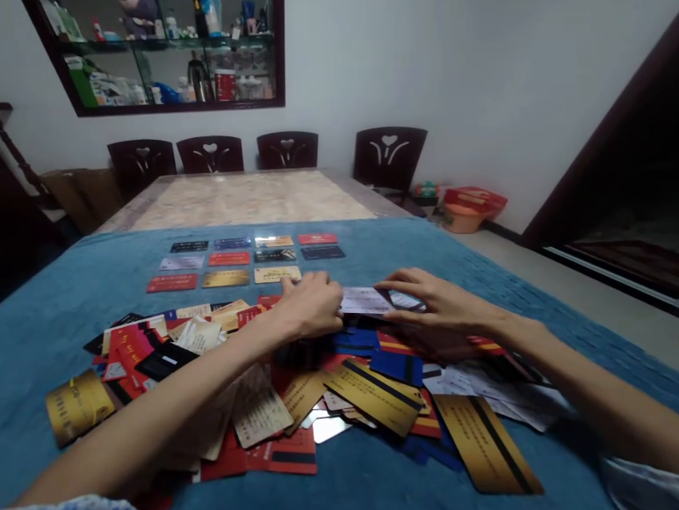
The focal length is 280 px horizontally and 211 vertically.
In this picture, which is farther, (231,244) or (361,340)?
(231,244)

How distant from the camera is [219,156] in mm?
1628

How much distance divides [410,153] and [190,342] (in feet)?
6.326

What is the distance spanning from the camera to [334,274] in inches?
21.21

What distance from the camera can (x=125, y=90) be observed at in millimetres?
1299

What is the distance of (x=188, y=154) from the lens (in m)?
1.578

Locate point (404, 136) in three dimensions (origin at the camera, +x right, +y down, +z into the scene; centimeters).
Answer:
(38.6, -97.8, 184.2)

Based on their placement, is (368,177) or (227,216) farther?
(368,177)

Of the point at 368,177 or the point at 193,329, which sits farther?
the point at 368,177

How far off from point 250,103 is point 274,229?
1585 mm

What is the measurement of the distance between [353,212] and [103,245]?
2.302ft

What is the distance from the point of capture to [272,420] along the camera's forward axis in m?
0.274

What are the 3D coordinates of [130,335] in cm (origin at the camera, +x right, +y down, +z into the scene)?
(-29.3, 15.5, 33.9)

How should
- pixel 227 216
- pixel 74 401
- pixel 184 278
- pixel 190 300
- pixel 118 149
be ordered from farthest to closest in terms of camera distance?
pixel 118 149 > pixel 227 216 > pixel 184 278 > pixel 190 300 > pixel 74 401

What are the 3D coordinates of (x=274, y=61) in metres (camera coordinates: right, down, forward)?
(-0.366, -1.503, 1.498)

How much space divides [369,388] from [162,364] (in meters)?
0.240

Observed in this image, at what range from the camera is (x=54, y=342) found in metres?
0.309

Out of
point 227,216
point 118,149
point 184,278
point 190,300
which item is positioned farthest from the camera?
point 118,149

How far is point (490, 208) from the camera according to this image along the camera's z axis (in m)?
2.391

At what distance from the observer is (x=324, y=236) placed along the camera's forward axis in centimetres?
68.6

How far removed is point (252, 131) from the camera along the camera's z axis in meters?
1.646

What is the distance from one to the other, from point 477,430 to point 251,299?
0.318m

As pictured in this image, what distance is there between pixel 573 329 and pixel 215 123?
1.991 m
